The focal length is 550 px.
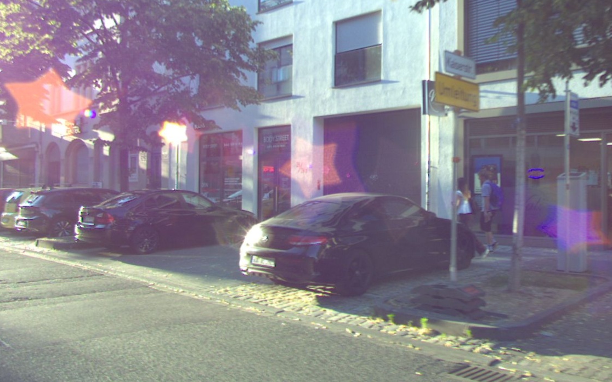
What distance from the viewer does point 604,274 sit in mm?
8589

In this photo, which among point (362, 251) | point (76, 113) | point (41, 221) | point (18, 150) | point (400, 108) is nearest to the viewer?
point (362, 251)

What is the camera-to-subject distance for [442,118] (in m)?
13.4

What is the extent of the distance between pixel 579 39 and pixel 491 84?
5751 mm

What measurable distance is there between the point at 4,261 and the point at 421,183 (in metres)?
9.60

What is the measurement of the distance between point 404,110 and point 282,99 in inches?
188

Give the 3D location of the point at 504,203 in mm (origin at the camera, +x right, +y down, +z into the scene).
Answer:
(4146, 259, 11013)

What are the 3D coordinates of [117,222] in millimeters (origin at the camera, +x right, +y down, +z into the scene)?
(-3993, 644, 12336)

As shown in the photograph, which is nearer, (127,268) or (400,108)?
(127,268)

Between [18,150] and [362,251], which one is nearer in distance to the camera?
[362,251]

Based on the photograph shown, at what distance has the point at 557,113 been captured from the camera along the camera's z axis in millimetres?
11569

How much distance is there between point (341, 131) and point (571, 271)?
366 inches

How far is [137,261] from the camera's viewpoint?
472 inches

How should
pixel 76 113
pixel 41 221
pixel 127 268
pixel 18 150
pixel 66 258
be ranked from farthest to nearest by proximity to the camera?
pixel 18 150, pixel 76 113, pixel 41 221, pixel 66 258, pixel 127 268

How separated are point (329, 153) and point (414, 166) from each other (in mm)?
3320

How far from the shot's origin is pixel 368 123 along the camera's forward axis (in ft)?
52.7

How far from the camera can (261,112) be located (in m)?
19.0

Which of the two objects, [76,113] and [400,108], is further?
[76,113]

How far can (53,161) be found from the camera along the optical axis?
33492mm

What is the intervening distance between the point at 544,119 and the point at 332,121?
23.2 ft

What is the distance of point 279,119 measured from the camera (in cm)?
1825

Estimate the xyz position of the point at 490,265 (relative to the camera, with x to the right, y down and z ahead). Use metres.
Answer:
(3.47, 1.37, 9.98)

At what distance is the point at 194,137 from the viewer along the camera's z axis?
22117 mm
